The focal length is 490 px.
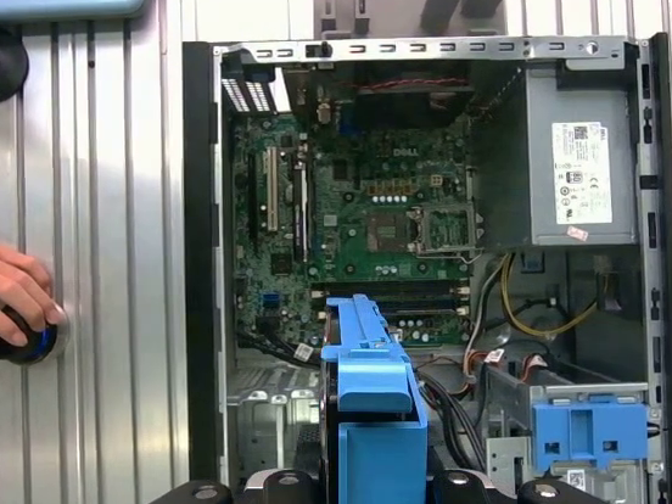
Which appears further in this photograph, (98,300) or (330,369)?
(98,300)

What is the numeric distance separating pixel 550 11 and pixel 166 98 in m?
0.437

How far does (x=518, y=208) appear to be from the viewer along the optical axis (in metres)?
0.393

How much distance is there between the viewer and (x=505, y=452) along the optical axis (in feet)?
1.155

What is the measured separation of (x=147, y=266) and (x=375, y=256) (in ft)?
0.805

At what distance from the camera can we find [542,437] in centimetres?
34.4

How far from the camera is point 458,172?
0.506m

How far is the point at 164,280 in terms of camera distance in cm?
52.0

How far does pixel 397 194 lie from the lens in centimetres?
50.5

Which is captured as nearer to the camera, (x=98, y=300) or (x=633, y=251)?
(x=633, y=251)

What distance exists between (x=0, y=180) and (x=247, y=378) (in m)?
0.358

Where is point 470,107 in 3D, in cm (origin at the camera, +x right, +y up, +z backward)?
(13.1, 14.1, -47.4)

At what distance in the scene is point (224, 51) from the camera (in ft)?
1.179

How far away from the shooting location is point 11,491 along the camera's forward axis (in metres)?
0.506

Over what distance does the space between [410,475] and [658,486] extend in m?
0.344

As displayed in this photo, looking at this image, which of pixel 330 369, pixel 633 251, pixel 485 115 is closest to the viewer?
pixel 330 369

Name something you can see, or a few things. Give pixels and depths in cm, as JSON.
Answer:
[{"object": "blue latch", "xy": [591, 432], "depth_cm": 34.7}]

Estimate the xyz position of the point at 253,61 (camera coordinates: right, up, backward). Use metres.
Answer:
(-0.061, 0.140, -0.357)
